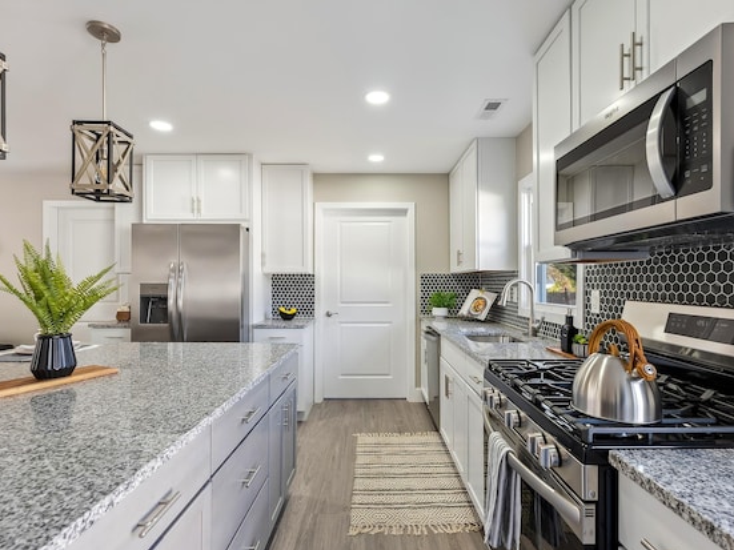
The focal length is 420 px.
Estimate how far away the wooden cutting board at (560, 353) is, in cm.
207.8
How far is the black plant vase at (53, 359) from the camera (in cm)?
147.4
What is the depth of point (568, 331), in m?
2.09
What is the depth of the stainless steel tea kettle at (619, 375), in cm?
104.0
